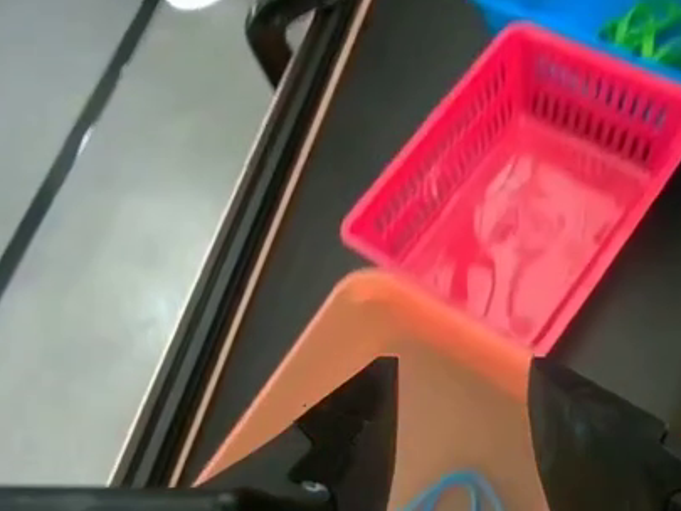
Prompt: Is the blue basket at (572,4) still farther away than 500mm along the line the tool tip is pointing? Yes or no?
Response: No

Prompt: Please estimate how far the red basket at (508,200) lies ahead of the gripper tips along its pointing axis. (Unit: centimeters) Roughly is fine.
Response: Still 21cm.

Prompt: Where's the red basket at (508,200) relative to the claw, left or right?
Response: Right, judging by the image.

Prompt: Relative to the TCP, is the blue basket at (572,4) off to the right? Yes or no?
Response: Yes

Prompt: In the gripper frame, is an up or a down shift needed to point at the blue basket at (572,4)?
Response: Go up.

